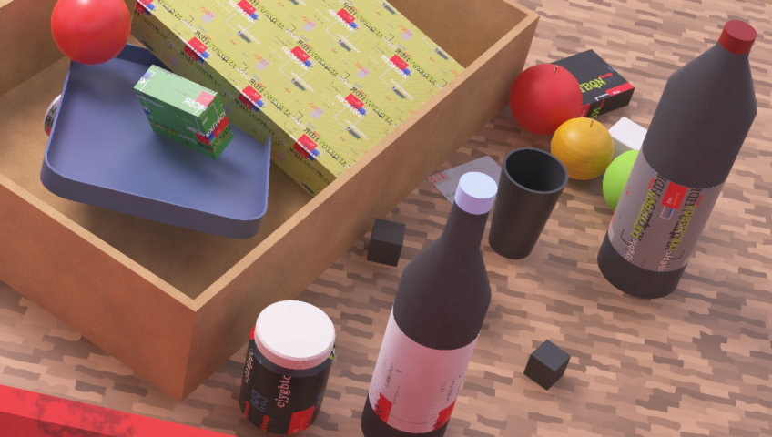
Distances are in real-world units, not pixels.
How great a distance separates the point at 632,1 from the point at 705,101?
0.573m

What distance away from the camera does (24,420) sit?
3.159 feet

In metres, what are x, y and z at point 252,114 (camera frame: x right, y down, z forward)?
(-0.134, -0.105, 1.581)

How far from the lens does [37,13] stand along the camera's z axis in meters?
1.610

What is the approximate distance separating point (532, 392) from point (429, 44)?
0.405 m

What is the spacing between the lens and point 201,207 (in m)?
1.478

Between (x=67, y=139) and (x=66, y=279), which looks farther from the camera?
(x=67, y=139)

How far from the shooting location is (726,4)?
202.5 centimetres

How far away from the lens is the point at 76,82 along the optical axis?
1.590 meters

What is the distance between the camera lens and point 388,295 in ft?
5.042

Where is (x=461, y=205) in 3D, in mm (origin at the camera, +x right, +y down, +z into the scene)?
(58, -10, 1219)

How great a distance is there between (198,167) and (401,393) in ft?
1.115

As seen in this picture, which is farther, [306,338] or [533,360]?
[533,360]

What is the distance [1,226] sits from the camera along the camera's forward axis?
141.0 cm

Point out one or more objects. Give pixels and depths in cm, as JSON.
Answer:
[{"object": "bottle", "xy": [433, 324], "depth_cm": 127.4}]

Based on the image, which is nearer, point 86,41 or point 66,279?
point 66,279

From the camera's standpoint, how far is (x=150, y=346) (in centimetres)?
137.5

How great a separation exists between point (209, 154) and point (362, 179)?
153mm
